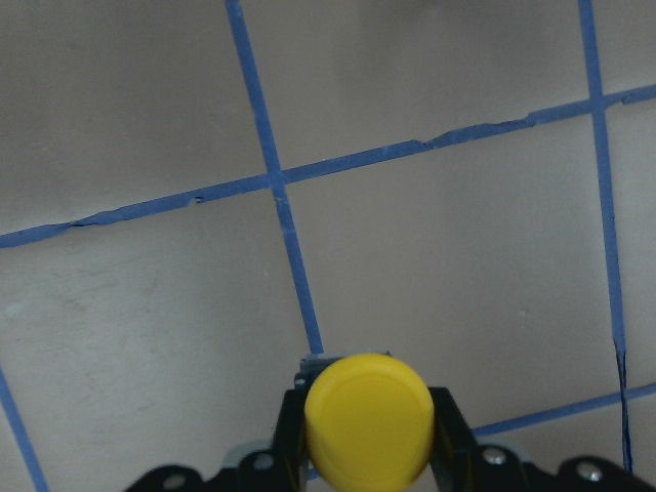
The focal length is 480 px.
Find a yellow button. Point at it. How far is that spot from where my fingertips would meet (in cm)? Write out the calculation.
Where the fingertips would meet: at (365, 417), depth ≈ 16.0 cm
Yellow button: at (370, 410), depth ≈ 14.0 cm
Ahead = object depth - fingertip depth = 14.0 - 16.0 = -2.0 cm
Right of the fingertips ≈ 0.0 cm
Down from the fingertips ≈ -0.9 cm
Total distance = √(ahead² + right² + down²) = √((-2.0)² + 0.0² + (-0.9)²) = 2.2 cm
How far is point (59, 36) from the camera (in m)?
0.311
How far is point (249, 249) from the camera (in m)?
0.348
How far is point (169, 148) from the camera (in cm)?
33.0
